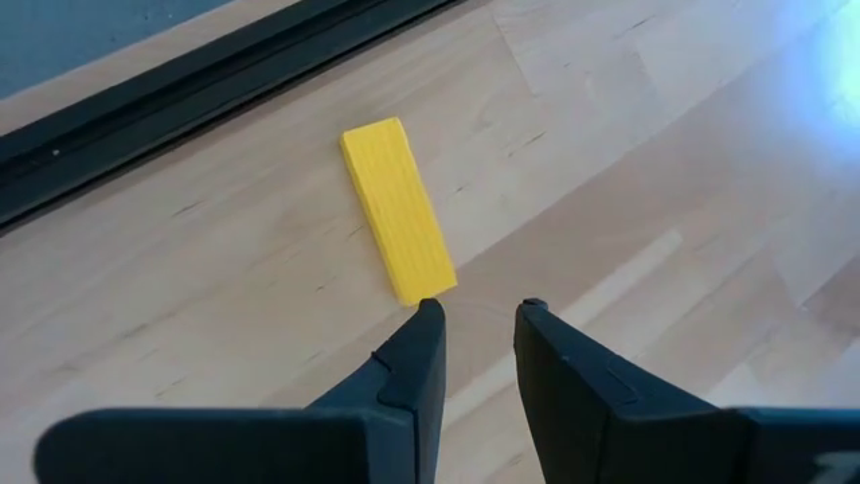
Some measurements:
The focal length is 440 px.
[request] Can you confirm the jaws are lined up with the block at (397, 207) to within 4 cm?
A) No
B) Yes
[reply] B
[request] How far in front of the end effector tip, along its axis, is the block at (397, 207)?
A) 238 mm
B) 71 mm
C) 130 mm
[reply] B
